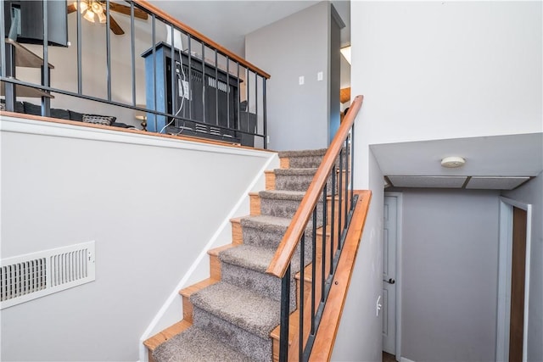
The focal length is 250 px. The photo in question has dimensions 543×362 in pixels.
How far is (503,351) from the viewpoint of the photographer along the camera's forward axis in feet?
8.01

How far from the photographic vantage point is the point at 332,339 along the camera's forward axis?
1074 millimetres

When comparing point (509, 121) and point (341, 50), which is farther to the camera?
point (341, 50)

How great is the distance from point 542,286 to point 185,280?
86.9 inches

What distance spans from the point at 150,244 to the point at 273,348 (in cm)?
87

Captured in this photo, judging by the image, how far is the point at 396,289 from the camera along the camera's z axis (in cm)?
314

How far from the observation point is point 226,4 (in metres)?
3.19

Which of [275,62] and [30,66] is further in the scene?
[275,62]

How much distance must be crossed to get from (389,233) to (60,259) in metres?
3.26

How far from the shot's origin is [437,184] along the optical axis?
251 centimetres

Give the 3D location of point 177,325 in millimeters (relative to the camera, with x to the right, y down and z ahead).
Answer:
(-587, 903, 1561)

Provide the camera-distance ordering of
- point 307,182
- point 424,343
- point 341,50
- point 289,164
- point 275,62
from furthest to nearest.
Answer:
point 341,50
point 275,62
point 424,343
point 289,164
point 307,182

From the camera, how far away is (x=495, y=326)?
2521mm

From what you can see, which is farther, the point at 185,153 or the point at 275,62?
the point at 275,62

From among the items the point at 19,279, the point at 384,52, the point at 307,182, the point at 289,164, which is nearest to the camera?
the point at 19,279

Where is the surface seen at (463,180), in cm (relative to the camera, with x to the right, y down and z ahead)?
(172, -1, 224)

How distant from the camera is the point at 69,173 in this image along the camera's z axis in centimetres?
112

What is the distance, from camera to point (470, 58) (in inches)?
52.2

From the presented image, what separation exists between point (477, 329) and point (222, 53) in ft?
12.1

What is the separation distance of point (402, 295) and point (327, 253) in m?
2.31

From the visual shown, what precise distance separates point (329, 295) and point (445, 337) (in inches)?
102

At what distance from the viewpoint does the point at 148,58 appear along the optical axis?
1911 mm

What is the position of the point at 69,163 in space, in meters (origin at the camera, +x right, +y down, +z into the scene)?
(-0.91, -0.08, 1.12)
